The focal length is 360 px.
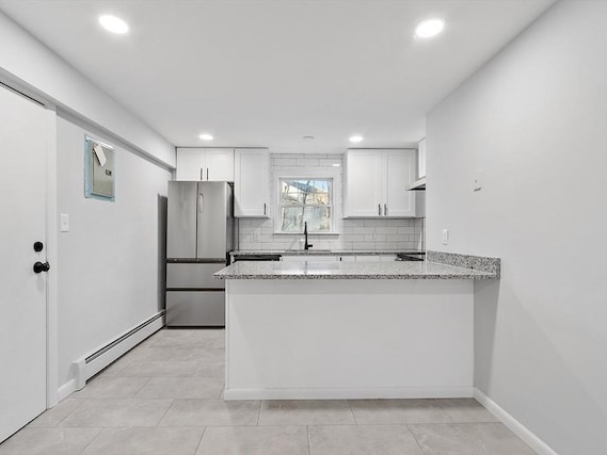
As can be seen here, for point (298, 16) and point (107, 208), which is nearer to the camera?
point (298, 16)

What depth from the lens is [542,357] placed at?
6.22 feet

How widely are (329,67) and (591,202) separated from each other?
67.3 inches

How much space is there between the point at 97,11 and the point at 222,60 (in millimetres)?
739

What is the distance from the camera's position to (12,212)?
203 cm

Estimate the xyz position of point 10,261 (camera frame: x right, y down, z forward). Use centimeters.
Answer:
(-164, 19, 202)

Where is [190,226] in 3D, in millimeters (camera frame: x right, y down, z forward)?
(-1348, -12, 4318)

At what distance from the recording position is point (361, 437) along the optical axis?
6.68ft

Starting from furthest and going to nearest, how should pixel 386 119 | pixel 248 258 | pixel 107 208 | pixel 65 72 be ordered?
pixel 248 258
pixel 386 119
pixel 107 208
pixel 65 72

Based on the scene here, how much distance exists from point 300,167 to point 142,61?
295cm

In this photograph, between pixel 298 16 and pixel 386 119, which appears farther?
pixel 386 119

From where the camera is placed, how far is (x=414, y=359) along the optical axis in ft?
8.16

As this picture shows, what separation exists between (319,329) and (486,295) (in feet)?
3.63

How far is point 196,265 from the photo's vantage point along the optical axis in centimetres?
432

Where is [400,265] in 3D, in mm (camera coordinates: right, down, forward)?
(719, 286, 2717)

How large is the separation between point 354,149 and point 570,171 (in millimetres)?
3238

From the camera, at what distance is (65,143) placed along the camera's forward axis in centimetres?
251

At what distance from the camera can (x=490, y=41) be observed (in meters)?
2.16

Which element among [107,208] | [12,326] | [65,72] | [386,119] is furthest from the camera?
[386,119]

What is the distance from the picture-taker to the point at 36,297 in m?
2.22

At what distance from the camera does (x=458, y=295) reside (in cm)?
251

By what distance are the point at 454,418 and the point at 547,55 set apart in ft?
6.88

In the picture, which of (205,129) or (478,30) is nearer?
(478,30)
